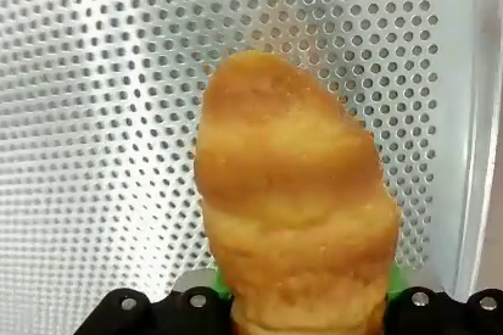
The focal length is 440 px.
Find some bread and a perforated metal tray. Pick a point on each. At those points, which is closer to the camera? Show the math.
Bread: at (301, 213), depth ≈ 9.2 cm
Perforated metal tray: at (82, 6), depth ≈ 18.2 cm
Comparison: 9.2 < 18.2
Answer: bread
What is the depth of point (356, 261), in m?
0.09
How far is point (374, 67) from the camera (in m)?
0.20
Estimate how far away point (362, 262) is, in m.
0.10
